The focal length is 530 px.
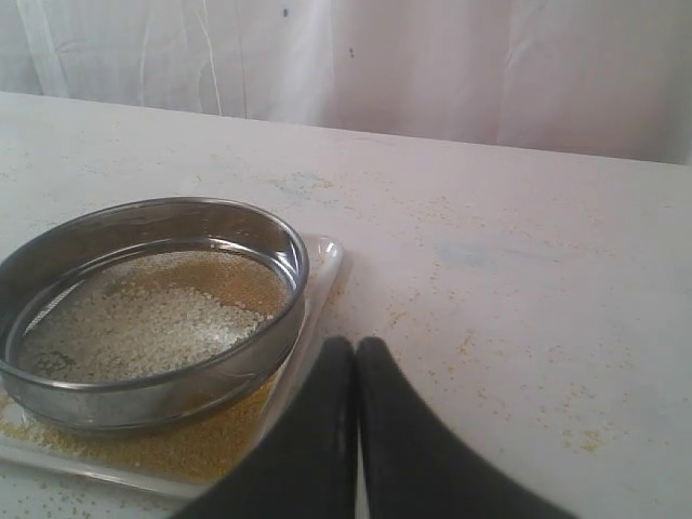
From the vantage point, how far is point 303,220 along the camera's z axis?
0.530 meters

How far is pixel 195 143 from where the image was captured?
710 millimetres

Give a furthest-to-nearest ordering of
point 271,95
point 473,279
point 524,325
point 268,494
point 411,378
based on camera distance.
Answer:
point 271,95, point 473,279, point 524,325, point 411,378, point 268,494

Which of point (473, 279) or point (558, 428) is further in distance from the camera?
point (473, 279)

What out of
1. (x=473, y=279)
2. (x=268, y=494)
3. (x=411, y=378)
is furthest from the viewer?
(x=473, y=279)

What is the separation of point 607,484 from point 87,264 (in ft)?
1.269

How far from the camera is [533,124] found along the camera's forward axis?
0.740m

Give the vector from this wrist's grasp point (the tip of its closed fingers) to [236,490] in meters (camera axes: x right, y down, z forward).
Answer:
(-0.015, -0.003, -0.055)

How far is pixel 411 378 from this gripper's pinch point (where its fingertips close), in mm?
244

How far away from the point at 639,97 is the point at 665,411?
490mm

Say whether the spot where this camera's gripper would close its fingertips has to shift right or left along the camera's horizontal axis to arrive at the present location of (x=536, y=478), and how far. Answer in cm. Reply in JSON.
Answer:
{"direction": "right", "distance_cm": 10.2}

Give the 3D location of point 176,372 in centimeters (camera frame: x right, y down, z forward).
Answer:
(-9.0, 7.2, 28.7)

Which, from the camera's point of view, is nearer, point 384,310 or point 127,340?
point 127,340

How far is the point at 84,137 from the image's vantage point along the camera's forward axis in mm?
724

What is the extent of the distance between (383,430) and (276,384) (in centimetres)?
27.1

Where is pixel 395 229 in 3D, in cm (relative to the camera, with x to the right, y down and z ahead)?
(4.9, -0.8, 51.5)

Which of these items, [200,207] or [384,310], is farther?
[200,207]

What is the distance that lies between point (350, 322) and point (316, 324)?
2.6cm

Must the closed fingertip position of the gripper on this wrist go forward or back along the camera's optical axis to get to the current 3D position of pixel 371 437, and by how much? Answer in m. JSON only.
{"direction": "back", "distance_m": 0.041}

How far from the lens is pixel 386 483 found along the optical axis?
0.065 metres

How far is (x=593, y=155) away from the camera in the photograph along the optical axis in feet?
2.420

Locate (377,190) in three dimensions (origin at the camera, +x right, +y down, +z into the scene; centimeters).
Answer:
(3.6, -5.2, 58.7)

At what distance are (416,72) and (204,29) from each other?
335mm

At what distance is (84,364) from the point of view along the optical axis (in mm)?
351

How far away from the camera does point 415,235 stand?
19.98 inches

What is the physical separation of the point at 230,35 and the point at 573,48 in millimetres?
484

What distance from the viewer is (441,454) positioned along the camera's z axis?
7.1cm
